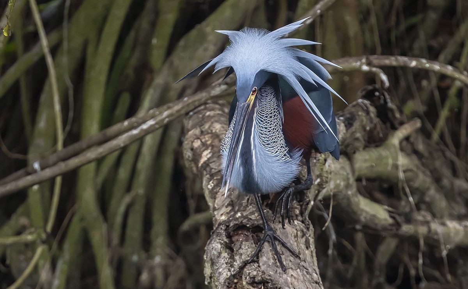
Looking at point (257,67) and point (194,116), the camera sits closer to point (257,67).
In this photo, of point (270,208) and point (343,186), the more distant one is point (343,186).
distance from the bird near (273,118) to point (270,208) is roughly 4.9 inches
